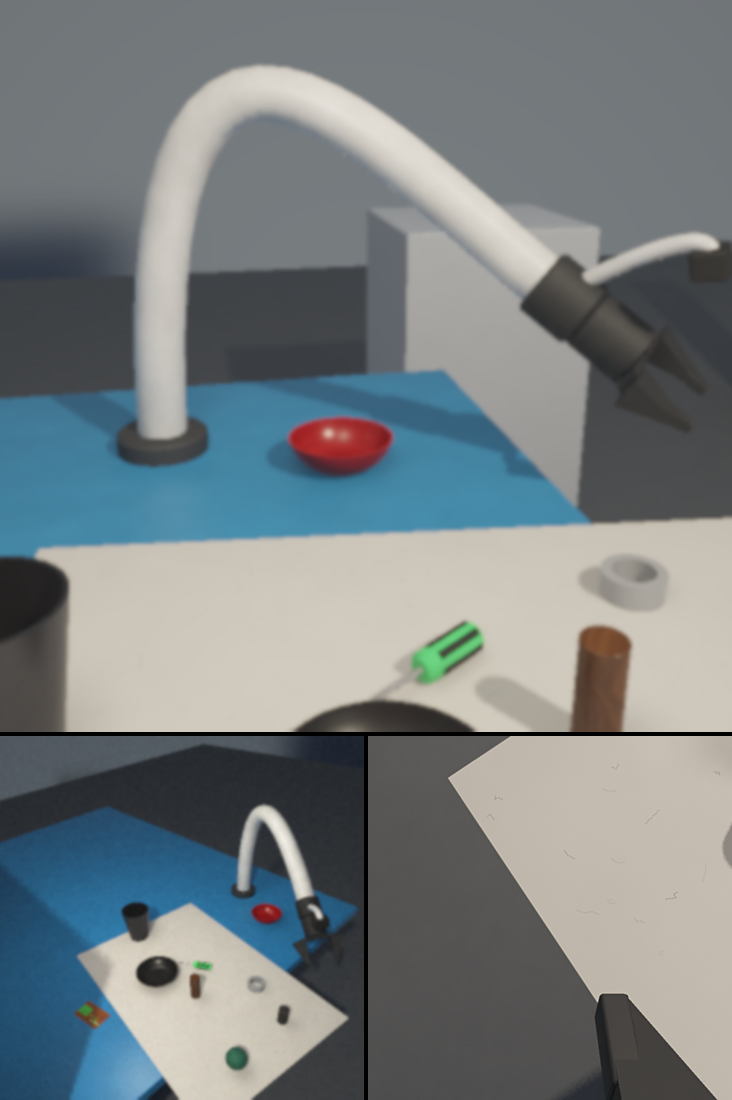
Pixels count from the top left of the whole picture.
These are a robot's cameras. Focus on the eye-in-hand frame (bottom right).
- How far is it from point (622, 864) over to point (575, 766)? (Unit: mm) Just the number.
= 54
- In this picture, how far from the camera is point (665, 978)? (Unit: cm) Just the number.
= 20.1
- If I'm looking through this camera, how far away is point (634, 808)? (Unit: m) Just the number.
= 0.215
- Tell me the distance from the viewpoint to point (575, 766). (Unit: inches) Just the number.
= 8.7
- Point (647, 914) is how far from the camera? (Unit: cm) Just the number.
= 20.6
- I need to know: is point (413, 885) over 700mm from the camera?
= Yes
